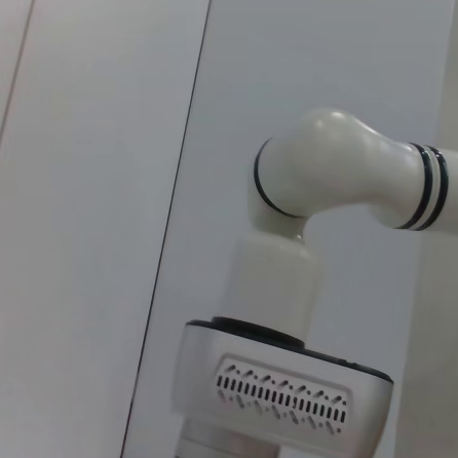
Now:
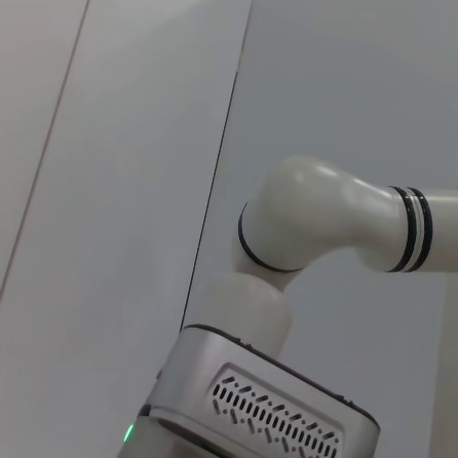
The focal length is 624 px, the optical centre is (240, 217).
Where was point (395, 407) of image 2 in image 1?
[372, 338]
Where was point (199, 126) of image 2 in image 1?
[174, 55]
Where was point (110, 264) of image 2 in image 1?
[86, 203]
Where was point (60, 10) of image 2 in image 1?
out of view
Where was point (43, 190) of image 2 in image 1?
[14, 127]
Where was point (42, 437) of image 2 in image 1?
[25, 379]
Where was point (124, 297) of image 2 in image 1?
[102, 236]
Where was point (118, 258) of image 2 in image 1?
[94, 196]
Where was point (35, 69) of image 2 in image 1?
out of view
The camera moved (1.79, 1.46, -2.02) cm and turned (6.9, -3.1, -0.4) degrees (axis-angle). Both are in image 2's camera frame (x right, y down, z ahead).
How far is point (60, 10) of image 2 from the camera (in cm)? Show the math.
In image 1: out of view, so can't triangulate
Depth by eye ≈ 70.5 cm
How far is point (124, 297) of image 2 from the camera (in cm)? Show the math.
In image 1: (102, 236)
Lens distortion: small
With the camera's turn undone = (102, 236) rotated by (-6.9, 3.1, 0.4) degrees = (135, 310)
Parallax in y = 310 - 297 = 13 px
Pixels from centre = 310 - 217 = 93 px
Depth = (focal length × move down - pixels from centre × move ahead) / parallax = (624 × 1.46 - 93 × (-2.02)) / 13 = (911.04 - (-187.86)) / 13 = 1098.9 / 13 = 84.5 cm
